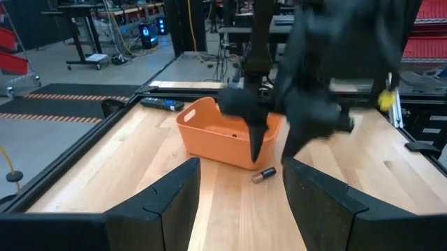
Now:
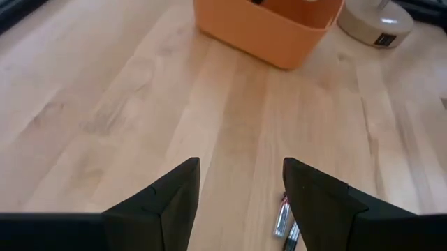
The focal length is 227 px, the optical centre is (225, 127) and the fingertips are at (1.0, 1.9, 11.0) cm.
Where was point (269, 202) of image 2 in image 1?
out of view
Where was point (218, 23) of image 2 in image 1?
[200, 147]
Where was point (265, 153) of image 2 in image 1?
[244, 234]
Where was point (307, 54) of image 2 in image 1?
[264, 156]
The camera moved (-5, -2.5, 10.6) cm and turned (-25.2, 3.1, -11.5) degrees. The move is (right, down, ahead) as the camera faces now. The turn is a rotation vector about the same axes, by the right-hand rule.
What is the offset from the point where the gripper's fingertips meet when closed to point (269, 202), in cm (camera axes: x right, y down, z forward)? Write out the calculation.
Same point in image 1: out of view, so can't triangulate
Depth ~ 21.9 cm
Right of the camera = (x - centre x) * depth / focal length = (269 - 225) * 21.9 / 227 = 4.2 cm
Down from the camera = (y - centre y) * depth / focal length = (202 - 127) * 21.9 / 227 = 7.2 cm
Offset = (right, down, depth) - fingertips = (4.2, 7.2, 21.9) - (1.0, 1.9, 11.0) = (3.2, 5.3, 10.9) cm
Would the fingertips close on that exact spot? no
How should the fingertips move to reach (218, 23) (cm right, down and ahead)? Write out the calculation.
Same point in image 1: (200, 147)
Lens distortion: small
With the camera's turn undone = (200, 147) rotated by (25.2, -3.1, 11.5) degrees = (192, 37)
Parallax in x = 192 - 218 = -26 px
Pixels from centre = 192 - 225 = -33 px
Depth = (focal length * move right - pixels from centre * move ahead) / parallax = (227 * (-5) - (-33) * 10.6) / (-26) = (-1135 - (-349.8)) / (-26) = -785.2 / (-26) = 30.2 cm
Right of the camera ~ -0.9 cm
Down from the camera ~ -14.0 cm
Offset = (right, down, depth) - fingertips = (-0.9, -14.0, 30.2) - (1.0, 1.9, 11.0) = (-1.9, -15.9, 19.2) cm
Would the fingertips close on that exact spot? no
